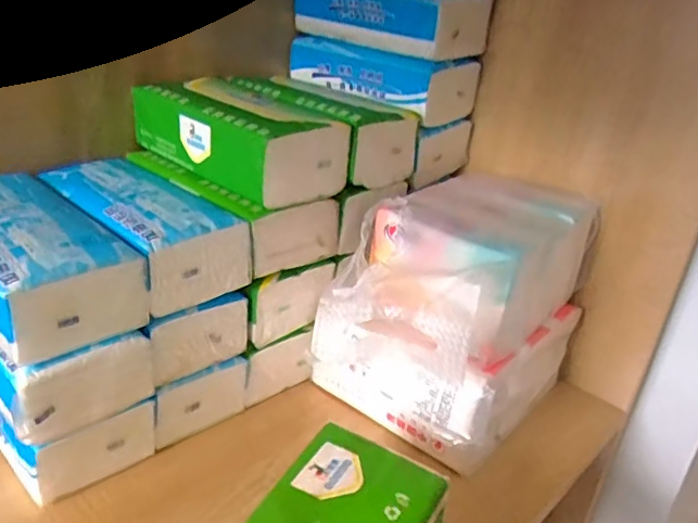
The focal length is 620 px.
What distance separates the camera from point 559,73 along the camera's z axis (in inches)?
21.81

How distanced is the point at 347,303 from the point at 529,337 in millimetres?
163

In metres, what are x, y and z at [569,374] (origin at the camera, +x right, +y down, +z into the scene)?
(0.215, 0.111, 0.603)

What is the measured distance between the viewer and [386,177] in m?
0.538

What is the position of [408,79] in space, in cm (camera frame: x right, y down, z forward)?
(5.4, -16.6, 56.3)

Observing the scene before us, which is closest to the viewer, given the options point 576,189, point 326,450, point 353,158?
point 326,450

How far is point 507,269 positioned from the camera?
43.7 cm

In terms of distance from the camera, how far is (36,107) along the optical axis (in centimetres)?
47.8

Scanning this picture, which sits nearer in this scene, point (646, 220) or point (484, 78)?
point (646, 220)

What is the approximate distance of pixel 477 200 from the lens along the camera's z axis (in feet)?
1.778

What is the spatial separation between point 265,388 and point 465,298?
7.85 inches

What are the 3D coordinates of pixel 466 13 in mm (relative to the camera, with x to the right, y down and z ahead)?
(104, -221, 550)

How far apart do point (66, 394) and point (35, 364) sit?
0.028 m

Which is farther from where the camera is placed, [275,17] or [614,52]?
[275,17]

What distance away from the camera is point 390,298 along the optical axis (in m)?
0.449

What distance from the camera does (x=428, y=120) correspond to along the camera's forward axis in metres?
0.564

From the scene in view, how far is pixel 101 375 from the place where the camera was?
0.386 metres

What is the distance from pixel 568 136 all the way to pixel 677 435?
11.82 inches

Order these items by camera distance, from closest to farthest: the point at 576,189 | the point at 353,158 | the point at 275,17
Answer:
the point at 353,158 < the point at 576,189 < the point at 275,17

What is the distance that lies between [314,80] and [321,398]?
31.7 cm

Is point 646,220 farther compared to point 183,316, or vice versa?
point 646,220

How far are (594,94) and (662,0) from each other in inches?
3.38

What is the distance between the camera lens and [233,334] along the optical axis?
473mm
